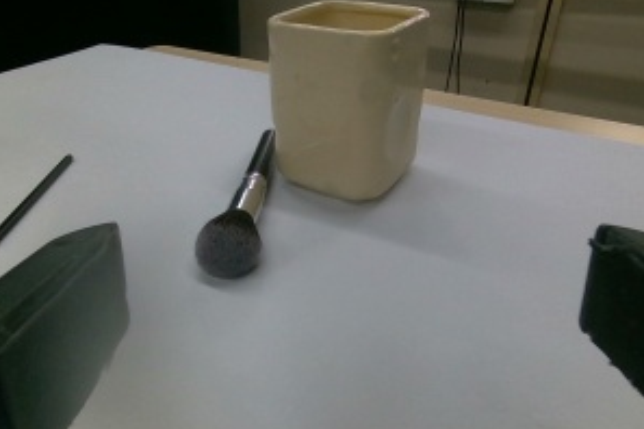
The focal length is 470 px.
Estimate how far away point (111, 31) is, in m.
1.10
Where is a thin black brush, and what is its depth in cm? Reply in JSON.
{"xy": [228, 243], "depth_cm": 24.1}
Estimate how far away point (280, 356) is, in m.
0.21
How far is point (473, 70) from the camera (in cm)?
146.1
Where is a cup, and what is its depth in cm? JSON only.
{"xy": [345, 44], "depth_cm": 24.9}
